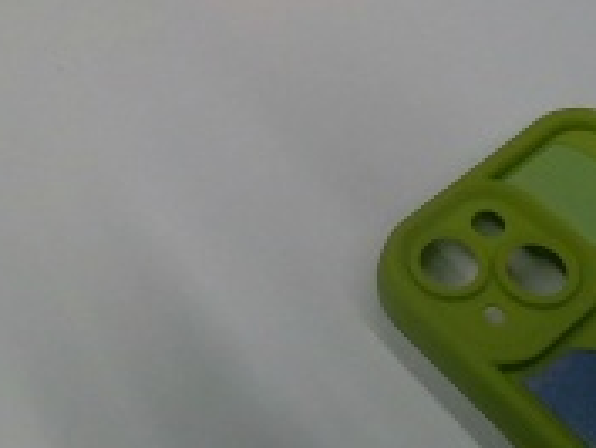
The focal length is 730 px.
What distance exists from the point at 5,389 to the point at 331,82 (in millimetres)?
118

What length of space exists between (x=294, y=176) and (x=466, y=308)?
5.6 centimetres

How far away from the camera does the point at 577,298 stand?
0.526 ft

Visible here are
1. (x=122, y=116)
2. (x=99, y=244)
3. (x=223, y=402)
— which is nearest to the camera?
(x=223, y=402)

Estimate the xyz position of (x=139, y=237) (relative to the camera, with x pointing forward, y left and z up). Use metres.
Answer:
(0.185, 0.041, -0.003)

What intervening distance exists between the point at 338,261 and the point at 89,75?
0.098 m

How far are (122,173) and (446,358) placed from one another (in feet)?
0.313

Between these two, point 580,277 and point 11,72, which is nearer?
point 580,277

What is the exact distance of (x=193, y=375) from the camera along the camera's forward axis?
0.544ft

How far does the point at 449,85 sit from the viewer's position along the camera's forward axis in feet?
0.673

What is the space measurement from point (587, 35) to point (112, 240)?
5.68 inches

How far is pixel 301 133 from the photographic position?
0.200 meters

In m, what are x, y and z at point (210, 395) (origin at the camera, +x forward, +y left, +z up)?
(0.164, 0.020, -0.038)

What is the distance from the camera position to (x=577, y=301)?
160 millimetres

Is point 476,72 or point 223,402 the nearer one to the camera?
point 223,402

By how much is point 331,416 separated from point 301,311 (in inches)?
0.96

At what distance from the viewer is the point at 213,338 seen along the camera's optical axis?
0.559ft

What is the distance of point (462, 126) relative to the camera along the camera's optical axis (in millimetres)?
198

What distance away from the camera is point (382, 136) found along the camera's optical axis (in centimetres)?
19.8

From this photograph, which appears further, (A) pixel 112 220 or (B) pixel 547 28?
(B) pixel 547 28

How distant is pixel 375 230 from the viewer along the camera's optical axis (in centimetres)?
18.3

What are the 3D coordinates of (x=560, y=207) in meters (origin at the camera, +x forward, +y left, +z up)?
(0.173, -0.059, 0.004)

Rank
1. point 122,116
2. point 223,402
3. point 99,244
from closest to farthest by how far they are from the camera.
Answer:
point 223,402 < point 99,244 < point 122,116
